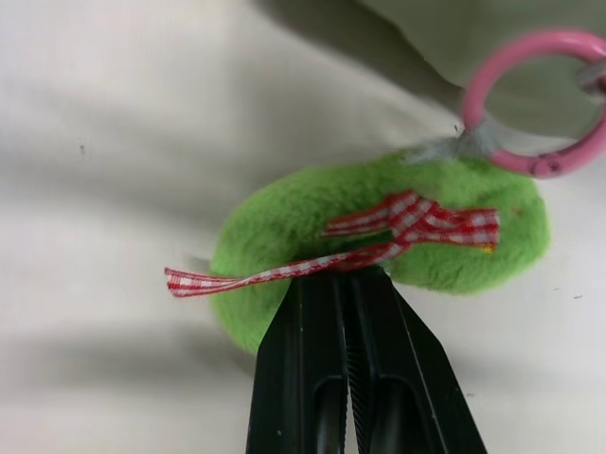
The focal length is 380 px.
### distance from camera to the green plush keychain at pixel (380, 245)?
Roughly 0.084 meters.

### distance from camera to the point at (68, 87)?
Roughly 0.094 meters.

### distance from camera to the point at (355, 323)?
Roughly 0.071 meters.

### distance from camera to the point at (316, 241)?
Roughly 0.086 meters.

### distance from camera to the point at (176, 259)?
Roughly 0.099 meters.

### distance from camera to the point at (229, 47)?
Roughly 0.111 meters.

